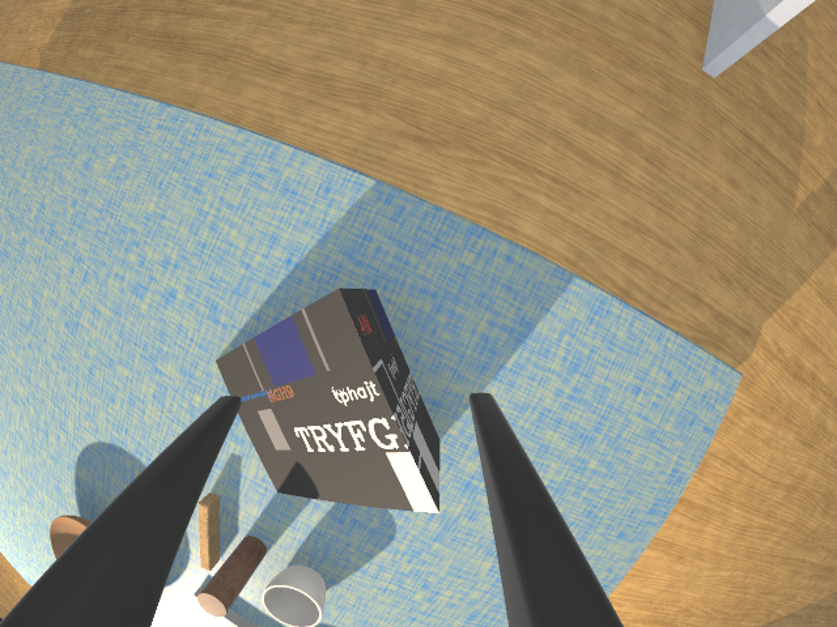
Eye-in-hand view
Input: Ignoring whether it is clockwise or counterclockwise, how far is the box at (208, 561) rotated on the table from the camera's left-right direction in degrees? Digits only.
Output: 78
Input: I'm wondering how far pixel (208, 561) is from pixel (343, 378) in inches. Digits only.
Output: 8.7
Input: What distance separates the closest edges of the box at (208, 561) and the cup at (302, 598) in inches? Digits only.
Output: 2.0
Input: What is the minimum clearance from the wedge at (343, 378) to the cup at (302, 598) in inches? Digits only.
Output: 2.5
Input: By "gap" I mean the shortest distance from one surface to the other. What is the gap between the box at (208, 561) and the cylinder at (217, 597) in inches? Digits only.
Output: 0.8
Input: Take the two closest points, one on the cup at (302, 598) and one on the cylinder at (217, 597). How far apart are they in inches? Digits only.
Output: 0.5
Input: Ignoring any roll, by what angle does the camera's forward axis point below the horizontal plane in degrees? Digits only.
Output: 86
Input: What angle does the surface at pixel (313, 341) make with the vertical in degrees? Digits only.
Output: 54
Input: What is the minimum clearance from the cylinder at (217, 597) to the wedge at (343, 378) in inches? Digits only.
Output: 2.0
